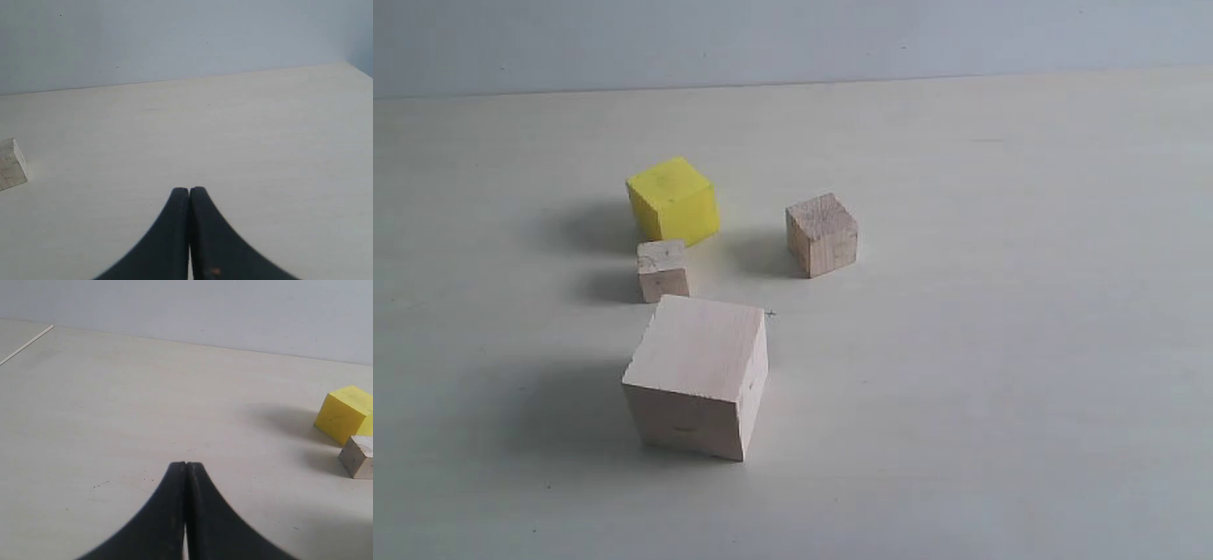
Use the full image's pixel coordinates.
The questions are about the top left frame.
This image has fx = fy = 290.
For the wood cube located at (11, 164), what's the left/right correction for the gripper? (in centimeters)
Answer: Left by 23.6 cm.
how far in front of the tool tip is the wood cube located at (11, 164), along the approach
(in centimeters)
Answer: About 25.7 cm.
